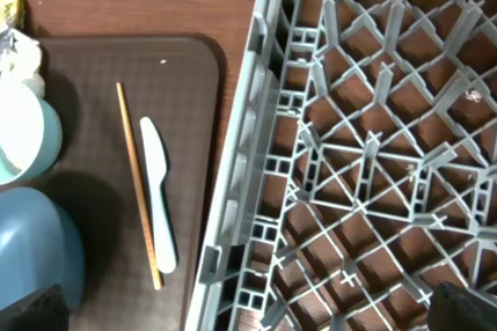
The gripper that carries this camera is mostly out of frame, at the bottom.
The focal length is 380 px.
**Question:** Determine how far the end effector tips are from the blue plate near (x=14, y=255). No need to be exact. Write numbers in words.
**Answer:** Four hundred forty-seven millimetres

